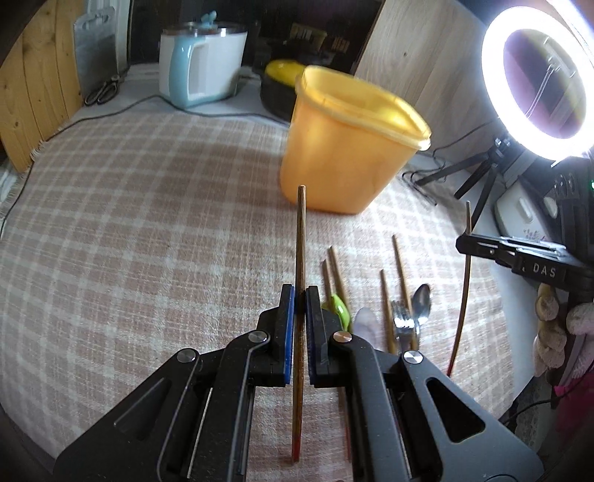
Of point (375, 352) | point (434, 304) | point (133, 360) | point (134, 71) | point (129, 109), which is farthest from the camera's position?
point (134, 71)

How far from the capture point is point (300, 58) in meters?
0.45

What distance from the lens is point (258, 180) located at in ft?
0.92

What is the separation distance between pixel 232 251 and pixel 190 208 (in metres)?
0.07

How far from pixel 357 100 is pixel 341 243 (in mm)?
180

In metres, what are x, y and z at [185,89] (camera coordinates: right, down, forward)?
(-0.178, -0.230, 0.278)

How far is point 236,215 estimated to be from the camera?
0.798ft

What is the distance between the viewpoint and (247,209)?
252 millimetres

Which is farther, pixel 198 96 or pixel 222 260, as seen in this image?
pixel 198 96

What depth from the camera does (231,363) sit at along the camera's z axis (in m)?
0.06

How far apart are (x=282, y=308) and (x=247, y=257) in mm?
133

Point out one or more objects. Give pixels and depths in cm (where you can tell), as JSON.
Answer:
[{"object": "red-tipped wooden chopstick", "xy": [300, 237]}, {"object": "checked cloth", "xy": [148, 222], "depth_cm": 20.6}]

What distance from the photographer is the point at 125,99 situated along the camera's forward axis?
0.31m

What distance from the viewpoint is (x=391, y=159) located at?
0.20 metres

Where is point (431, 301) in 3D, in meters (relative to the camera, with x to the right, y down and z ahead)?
(0.175, 0.088, 0.256)

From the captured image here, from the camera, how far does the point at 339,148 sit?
7.56 inches

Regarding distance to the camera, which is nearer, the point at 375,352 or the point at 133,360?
the point at 375,352

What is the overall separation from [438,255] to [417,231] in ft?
0.17
